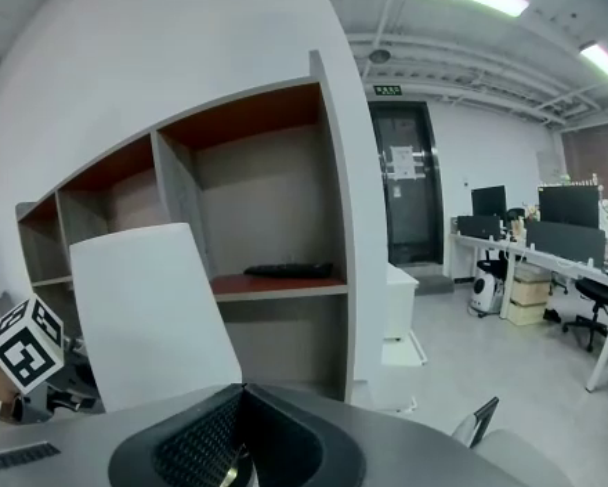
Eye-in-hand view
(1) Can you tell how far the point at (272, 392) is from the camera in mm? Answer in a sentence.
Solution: From where the picture was taken, the point at (272, 392) is about 84 mm away.
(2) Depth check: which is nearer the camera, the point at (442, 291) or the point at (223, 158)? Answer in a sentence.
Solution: From the camera's viewpoint, the closer of the point at (442, 291) and the point at (223, 158) is the point at (223, 158).
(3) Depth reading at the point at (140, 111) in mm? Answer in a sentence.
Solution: Seen from the camera, the point at (140, 111) lies at a depth of 368 mm.
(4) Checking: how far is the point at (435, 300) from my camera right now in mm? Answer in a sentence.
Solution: The image puts the point at (435, 300) at a depth of 2608 mm.
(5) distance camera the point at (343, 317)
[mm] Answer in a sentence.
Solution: The camera is separated from the point at (343, 317) by 355 mm.
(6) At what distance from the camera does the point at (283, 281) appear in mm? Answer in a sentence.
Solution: The point at (283, 281) has a depth from the camera of 342 mm.
